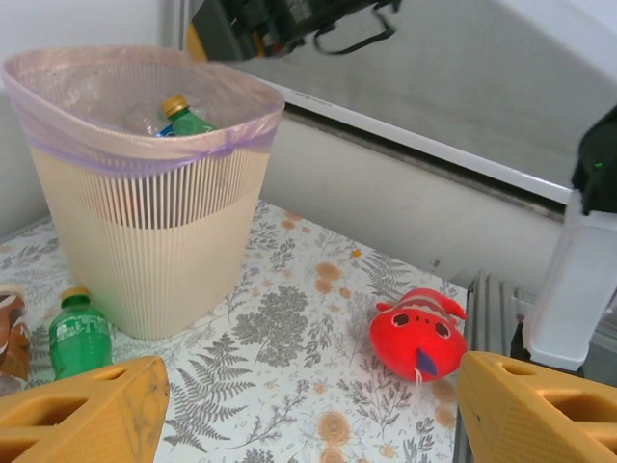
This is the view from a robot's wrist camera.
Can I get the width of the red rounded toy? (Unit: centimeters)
12.5 centimeters.
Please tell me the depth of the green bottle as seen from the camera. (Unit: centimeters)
42.0 centimeters.
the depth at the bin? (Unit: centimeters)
38.4 centimeters.
